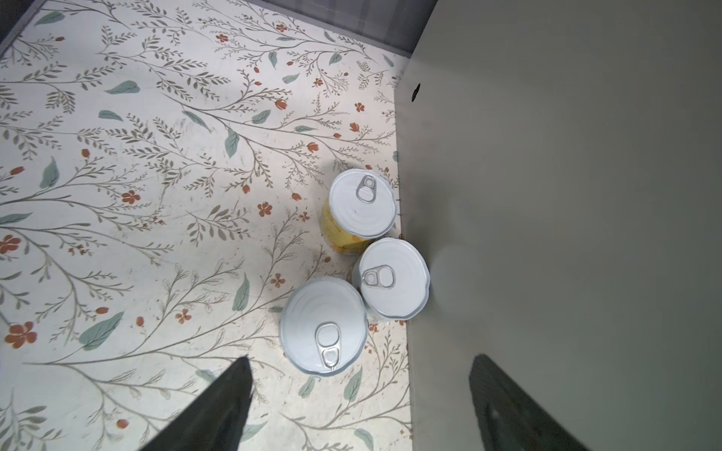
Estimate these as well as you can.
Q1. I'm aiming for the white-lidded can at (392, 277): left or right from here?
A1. right

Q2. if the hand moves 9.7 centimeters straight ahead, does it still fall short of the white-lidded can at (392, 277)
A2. Yes.

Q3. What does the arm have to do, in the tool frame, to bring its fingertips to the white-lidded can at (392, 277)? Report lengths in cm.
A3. right: 3.2 / down: 6.4 / forward: 13.6

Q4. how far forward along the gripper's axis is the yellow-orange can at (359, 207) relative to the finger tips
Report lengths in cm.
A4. 18.1

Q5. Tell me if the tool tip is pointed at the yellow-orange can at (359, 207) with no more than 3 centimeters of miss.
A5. Yes.

